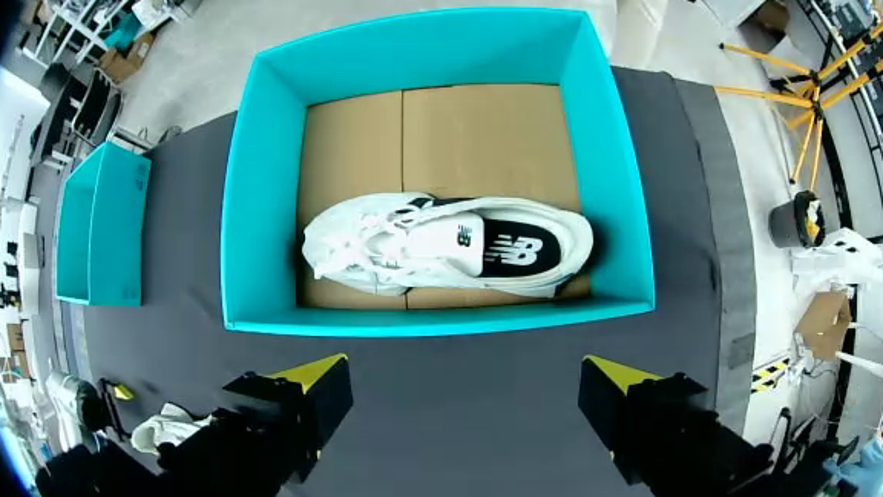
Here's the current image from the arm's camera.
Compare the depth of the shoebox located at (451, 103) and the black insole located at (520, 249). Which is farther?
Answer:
shoebox
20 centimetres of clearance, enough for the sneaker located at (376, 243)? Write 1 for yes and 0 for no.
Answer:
1
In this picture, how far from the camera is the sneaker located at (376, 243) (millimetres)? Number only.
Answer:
282
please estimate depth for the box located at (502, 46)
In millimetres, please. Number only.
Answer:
312
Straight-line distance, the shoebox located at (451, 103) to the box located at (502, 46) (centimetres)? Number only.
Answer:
10.2
